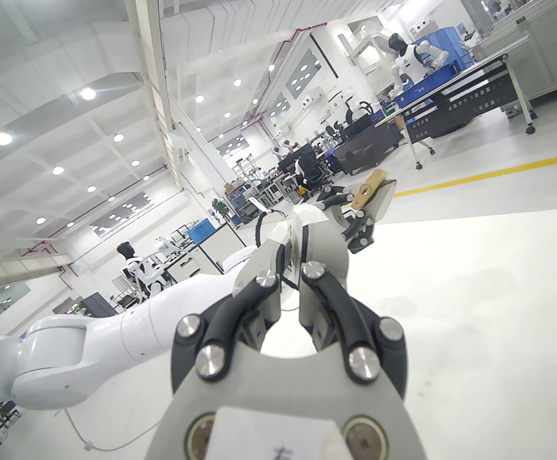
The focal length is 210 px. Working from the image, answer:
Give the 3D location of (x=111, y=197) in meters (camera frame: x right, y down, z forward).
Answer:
(-4.571, -0.479, 5.212)

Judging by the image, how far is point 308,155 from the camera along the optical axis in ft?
13.839

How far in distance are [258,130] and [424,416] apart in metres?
6.797

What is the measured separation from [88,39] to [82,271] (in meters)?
5.115

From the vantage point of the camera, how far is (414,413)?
230 mm

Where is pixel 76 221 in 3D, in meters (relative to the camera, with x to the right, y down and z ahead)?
(-5.243, 0.177, 4.810)

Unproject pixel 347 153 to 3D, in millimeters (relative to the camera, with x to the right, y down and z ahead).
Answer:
(1147, -1113, 3769)

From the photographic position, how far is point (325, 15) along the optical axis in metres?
3.978

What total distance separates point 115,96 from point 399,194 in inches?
169.68

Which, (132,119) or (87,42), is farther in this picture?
(132,119)

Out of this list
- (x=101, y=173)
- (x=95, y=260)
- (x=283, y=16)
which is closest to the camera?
(x=283, y=16)

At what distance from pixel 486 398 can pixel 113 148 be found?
557.5 cm

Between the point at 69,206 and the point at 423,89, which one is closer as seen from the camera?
the point at 423,89

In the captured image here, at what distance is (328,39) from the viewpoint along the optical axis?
185.80 inches

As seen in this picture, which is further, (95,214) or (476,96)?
(95,214)

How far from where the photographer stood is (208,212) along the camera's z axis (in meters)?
6.014

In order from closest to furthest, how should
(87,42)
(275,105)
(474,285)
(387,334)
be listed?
(387,334) < (474,285) < (87,42) < (275,105)

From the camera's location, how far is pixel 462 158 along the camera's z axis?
1.999 metres

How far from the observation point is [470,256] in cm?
36.0

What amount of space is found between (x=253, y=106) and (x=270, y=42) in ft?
7.370

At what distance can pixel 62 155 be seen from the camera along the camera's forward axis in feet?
10.699

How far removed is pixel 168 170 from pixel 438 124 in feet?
20.366

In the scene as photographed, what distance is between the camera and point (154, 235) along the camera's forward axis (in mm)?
5493
